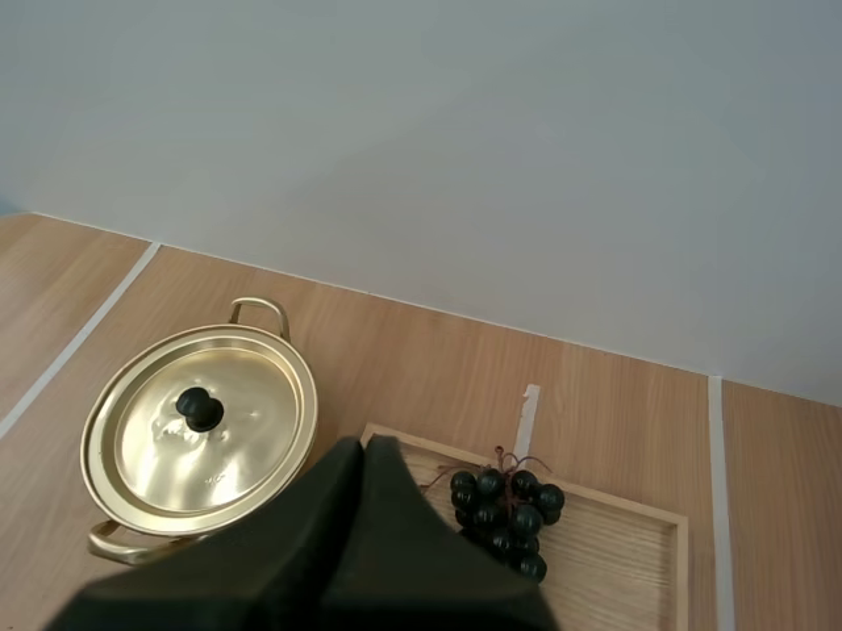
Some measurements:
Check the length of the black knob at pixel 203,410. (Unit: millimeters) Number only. 33
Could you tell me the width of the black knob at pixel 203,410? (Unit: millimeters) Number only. 23
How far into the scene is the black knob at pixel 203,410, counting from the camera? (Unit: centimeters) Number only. 35.9
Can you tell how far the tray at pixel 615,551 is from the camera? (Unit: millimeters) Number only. 382
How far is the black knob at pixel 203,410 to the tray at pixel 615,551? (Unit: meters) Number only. 0.321
